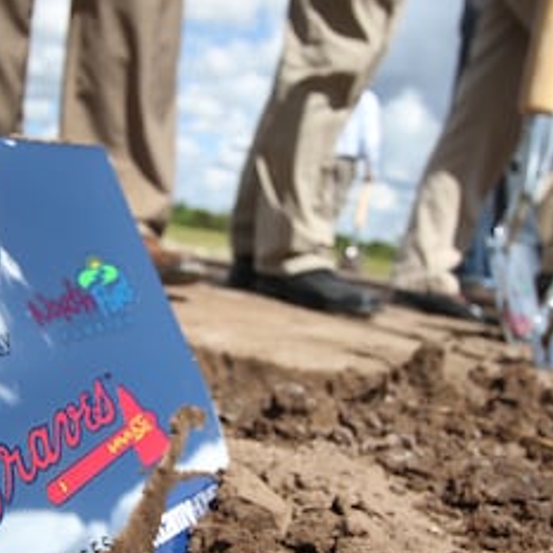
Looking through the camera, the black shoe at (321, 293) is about 1.93 m away.
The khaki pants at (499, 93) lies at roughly 2.26 m from the camera.
